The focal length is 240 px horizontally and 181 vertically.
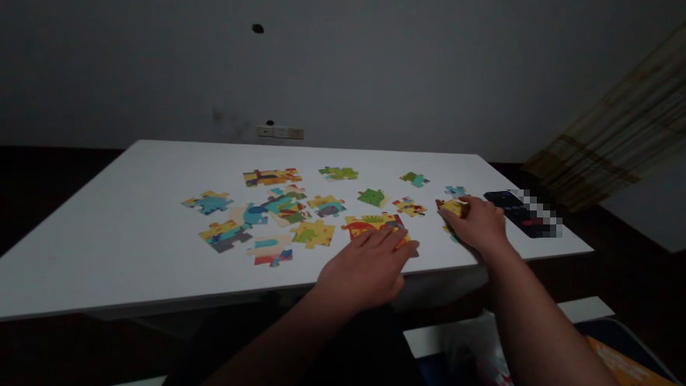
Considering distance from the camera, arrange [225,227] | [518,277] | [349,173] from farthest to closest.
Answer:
[349,173]
[225,227]
[518,277]

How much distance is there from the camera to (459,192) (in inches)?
21.04

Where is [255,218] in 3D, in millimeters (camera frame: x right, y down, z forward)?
(-141, 56, 413)

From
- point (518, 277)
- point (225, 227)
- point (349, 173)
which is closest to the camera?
point (518, 277)

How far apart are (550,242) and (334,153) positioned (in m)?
0.548

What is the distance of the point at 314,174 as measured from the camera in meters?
0.534

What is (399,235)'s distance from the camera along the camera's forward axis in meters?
0.380

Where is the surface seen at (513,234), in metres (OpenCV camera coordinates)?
(0.356, 0.115, 0.464)

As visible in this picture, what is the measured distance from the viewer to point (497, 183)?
0.575 m

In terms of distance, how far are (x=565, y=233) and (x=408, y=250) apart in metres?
0.381

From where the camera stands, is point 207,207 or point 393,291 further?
point 207,207

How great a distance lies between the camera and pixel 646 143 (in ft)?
3.881

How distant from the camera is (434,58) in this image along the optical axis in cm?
155.8

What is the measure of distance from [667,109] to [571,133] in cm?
43.9

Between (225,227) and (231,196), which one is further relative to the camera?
(231,196)

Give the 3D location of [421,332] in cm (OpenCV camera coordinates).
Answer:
(17.4, 40.6, 51.4)

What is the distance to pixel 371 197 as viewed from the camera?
0.484 metres

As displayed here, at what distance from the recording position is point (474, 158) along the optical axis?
2.145 feet

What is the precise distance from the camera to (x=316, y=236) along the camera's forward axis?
390mm

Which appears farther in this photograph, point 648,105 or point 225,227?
point 648,105

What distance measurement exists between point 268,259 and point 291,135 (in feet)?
4.048

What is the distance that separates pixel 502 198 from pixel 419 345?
456 millimetres

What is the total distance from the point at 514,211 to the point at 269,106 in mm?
1347
